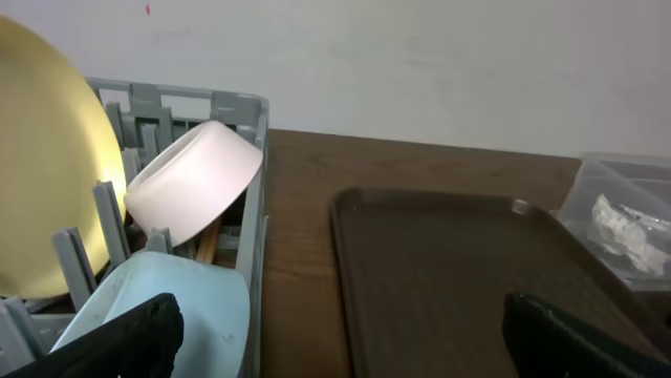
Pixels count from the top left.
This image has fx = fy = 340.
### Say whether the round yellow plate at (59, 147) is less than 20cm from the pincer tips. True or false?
false

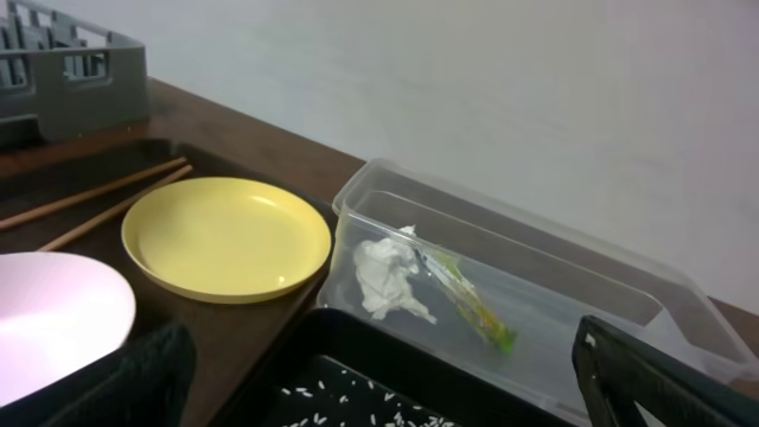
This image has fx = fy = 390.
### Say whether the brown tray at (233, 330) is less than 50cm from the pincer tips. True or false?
true

